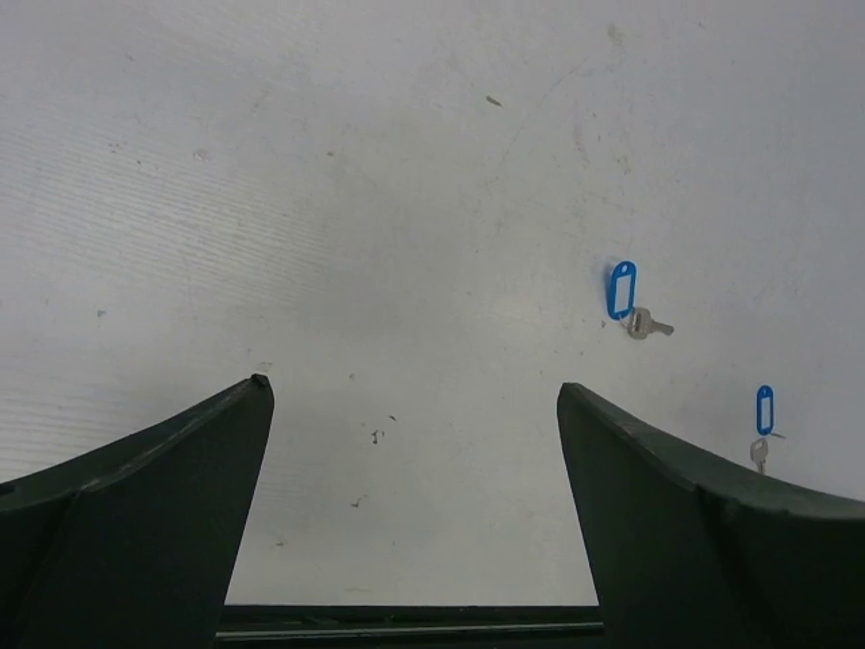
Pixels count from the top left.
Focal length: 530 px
Query: Is nudging the oblong blue-rimmed key tag @ (623, 280) to the left in the camera frame the way to close the gap between it and the gripper?
Result: yes
Query: Would the silver key @ (641, 325) survive a crop that discards everything to the right of the gripper?
Result: no
Query: Which direction, right or left, in the camera's frame, would you tell someone to slide the gripper so it sits level with the oblong blue-rimmed key tag @ (623, 280) side to side?
Result: right
